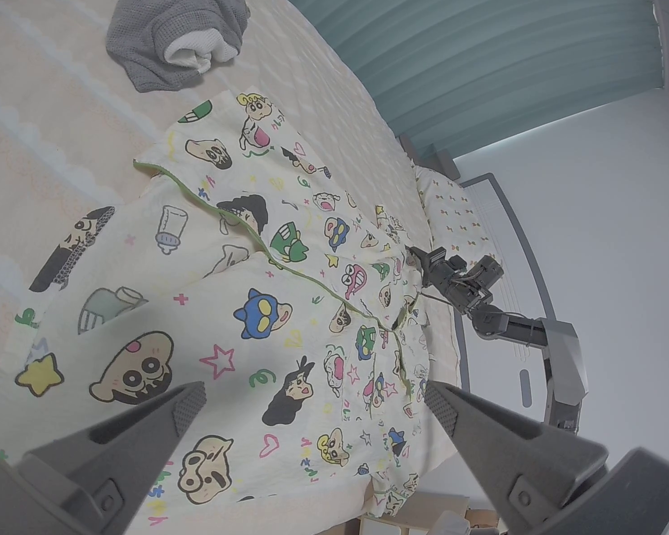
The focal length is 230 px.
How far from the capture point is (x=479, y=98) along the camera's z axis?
3.940 ft

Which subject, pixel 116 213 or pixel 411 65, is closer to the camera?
pixel 116 213

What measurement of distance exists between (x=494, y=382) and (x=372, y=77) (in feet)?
5.619

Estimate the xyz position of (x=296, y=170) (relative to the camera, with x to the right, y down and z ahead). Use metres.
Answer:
(-0.046, -0.119, 0.273)

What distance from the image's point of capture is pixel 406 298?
0.462m

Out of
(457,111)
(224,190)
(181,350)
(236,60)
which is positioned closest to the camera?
(181,350)

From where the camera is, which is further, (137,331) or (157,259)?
(157,259)

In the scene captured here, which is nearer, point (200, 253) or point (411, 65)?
point (200, 253)

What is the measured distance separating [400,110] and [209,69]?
1.528 metres

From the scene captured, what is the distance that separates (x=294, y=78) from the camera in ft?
1.272

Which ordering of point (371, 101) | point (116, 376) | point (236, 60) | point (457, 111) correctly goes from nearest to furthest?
point (116, 376), point (236, 60), point (371, 101), point (457, 111)

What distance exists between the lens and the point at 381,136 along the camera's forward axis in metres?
0.871

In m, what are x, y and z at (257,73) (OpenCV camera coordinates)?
(-0.113, -0.305, 0.289)

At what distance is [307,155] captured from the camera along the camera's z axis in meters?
0.311

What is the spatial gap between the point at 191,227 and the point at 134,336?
8.7 cm

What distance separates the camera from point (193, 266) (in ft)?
0.495

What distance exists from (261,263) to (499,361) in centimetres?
110.1

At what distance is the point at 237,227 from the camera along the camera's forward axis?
0.611ft

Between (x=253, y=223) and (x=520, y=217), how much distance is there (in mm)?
1485

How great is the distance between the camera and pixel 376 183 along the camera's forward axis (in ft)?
1.883

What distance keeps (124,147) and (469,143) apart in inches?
79.67

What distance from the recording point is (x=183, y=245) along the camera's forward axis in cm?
15.1

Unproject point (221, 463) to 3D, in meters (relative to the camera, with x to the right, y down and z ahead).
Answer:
(-0.074, 0.133, 0.117)
